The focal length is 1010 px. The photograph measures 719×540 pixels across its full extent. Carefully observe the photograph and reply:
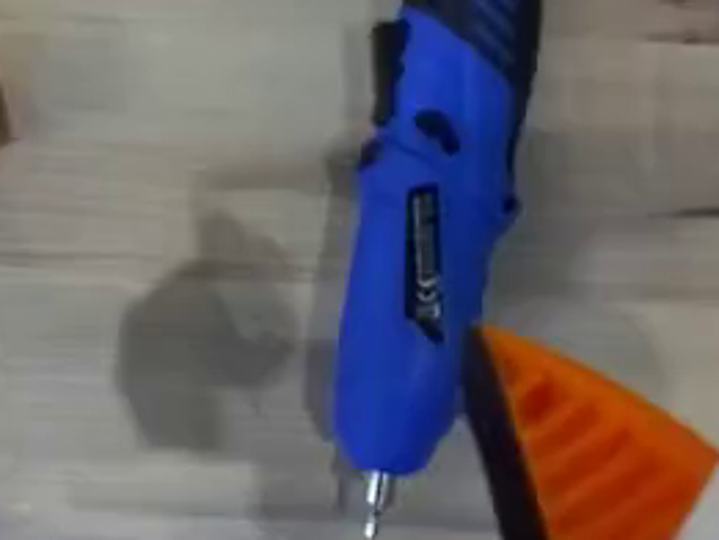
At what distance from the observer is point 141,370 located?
0.367 m

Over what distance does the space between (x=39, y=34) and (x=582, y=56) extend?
0.195 metres

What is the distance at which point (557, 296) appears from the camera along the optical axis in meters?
0.378

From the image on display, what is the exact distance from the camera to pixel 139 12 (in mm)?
361

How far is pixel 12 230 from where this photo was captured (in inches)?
14.21

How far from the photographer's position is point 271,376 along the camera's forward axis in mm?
371

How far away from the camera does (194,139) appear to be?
365 millimetres

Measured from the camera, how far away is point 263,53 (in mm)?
366

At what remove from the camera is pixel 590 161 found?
376 mm

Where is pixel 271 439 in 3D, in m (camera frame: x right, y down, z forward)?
(-0.033, 0.063, 0.372)

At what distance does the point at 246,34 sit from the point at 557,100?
11.3 centimetres

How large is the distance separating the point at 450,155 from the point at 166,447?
14.8 cm

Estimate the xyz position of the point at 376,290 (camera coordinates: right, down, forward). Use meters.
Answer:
(0.005, 0.007, 0.332)

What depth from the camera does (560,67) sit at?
0.374m

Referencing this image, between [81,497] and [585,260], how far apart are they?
20.5 cm

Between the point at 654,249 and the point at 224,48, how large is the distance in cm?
17.0

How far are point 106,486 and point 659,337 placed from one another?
21.0 centimetres

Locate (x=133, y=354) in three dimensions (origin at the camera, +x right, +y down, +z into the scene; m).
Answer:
(-0.084, 0.031, 0.366)
